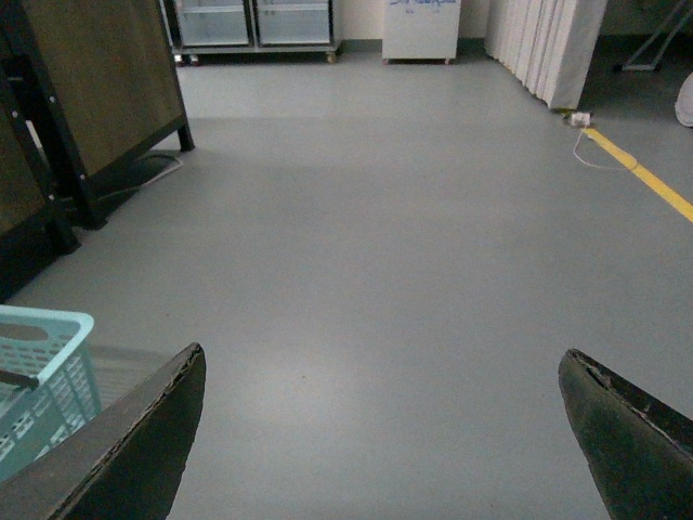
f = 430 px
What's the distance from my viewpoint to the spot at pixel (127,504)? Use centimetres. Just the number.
7.1
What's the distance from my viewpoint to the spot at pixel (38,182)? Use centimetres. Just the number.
105.7
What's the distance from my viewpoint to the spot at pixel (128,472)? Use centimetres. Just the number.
7.0
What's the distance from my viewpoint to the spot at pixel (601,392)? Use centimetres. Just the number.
8.5
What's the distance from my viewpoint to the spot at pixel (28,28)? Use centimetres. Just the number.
100.1
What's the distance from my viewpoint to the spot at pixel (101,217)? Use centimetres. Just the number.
127.6
